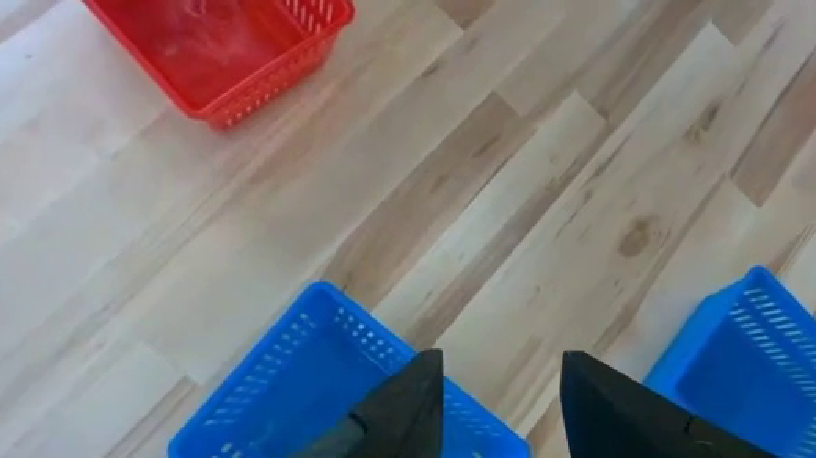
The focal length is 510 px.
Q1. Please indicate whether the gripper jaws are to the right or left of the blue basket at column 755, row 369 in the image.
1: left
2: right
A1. 1: left

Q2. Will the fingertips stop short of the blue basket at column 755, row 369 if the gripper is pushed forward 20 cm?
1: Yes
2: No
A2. 1: Yes

